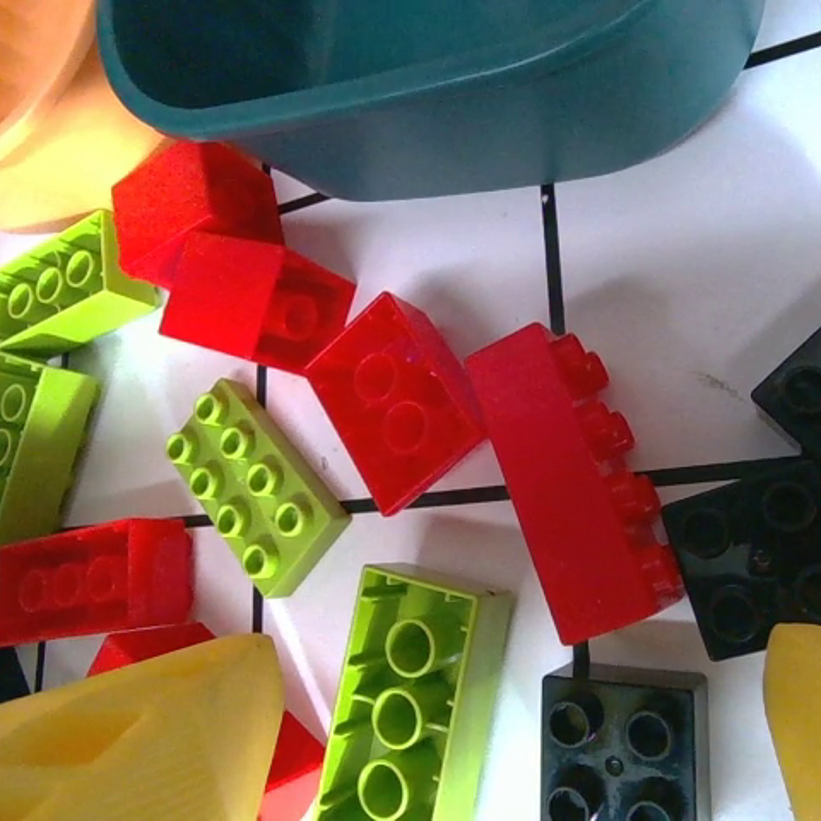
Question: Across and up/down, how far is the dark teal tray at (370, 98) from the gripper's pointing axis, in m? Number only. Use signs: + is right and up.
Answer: [-0.027, 0.070]

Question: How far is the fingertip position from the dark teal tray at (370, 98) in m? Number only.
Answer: 0.103

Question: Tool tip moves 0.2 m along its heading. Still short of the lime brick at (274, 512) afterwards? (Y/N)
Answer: N

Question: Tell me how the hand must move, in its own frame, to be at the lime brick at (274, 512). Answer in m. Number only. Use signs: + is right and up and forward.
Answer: [-0.067, -0.036, 0.090]

